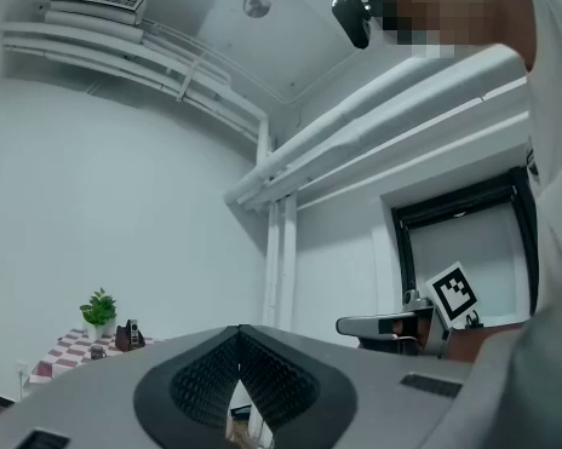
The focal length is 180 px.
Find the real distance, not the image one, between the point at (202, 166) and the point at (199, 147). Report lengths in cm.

22

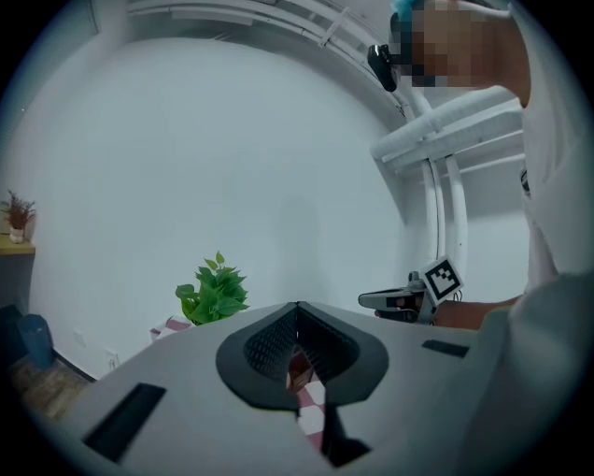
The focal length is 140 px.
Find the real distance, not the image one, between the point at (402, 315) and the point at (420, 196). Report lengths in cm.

134

